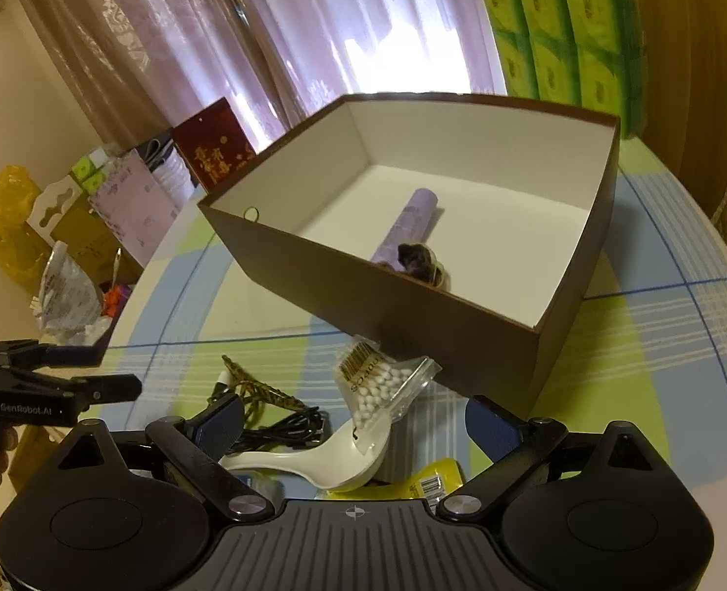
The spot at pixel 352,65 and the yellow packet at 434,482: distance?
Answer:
Around 147.5 centimetres, point to point.
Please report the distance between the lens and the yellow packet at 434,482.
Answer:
Roughly 21.0 centimetres.
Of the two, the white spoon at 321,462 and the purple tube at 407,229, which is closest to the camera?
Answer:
The white spoon is closer to the camera.
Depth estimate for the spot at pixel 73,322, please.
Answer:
Roughly 89.8 centimetres.
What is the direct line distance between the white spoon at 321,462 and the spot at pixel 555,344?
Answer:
Roughly 17.5 centimetres.
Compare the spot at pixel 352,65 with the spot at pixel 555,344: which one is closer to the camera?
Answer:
Should be the spot at pixel 555,344.
